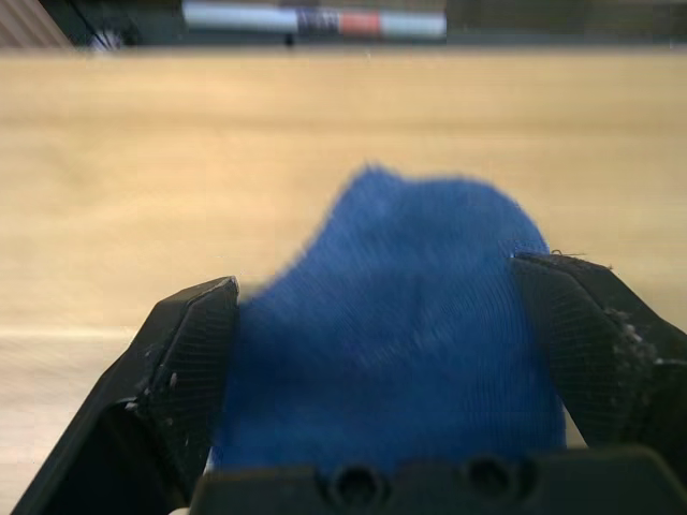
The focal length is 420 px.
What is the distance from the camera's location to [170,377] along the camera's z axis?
0.07 meters

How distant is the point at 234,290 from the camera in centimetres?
10.3

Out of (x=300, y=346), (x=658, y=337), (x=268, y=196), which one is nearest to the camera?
(x=658, y=337)

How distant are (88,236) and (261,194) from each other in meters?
0.06

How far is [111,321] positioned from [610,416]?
5.09 inches

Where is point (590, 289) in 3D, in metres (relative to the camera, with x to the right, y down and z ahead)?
(0.043, 0.006, 0.073)

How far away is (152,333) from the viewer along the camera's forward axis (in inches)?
2.79

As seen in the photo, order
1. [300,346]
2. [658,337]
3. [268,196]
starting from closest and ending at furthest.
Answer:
[658,337] < [300,346] < [268,196]

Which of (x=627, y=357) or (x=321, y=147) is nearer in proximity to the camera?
(x=627, y=357)

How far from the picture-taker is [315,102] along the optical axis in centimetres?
15.3

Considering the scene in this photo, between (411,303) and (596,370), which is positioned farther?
(411,303)

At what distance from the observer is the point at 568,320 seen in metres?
0.08

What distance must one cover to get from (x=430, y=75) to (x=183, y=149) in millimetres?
94

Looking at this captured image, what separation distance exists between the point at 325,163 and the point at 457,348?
0.245 feet

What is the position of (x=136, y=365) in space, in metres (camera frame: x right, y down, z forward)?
(-0.033, 0.017, 0.064)

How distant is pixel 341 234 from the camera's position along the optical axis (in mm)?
110

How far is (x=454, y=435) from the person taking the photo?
90mm

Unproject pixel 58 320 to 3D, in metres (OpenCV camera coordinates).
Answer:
(-0.089, 0.021, 0.127)

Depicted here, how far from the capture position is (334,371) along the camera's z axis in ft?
0.32

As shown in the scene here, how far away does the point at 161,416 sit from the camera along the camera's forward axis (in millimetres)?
62

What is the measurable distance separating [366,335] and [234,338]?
0.103 ft

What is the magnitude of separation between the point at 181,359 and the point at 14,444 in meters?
0.09

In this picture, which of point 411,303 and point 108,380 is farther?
point 411,303
